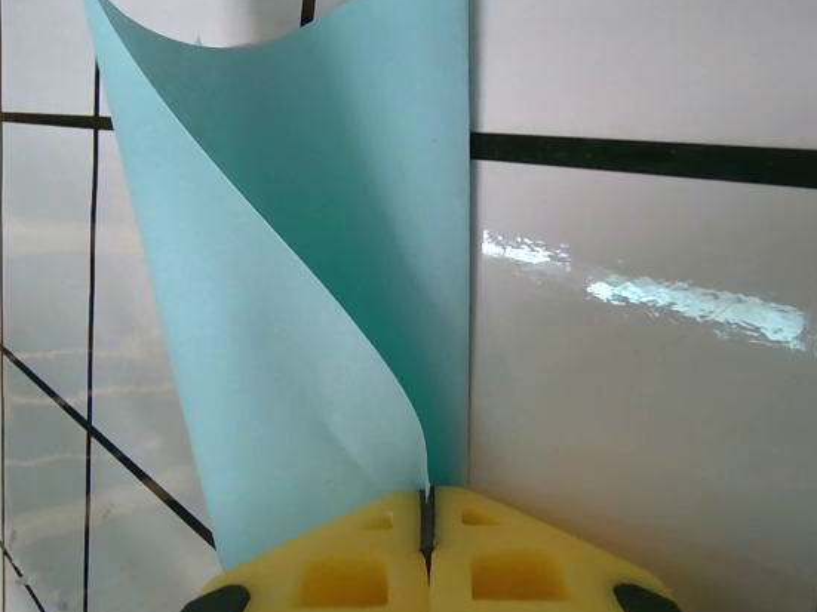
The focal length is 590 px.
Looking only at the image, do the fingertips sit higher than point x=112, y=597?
Yes.

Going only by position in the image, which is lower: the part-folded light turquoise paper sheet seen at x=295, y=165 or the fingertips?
The fingertips.

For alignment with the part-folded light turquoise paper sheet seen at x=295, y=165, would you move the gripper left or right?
Left.

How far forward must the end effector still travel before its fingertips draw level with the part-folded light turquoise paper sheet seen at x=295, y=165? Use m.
Roughly 0.033 m.

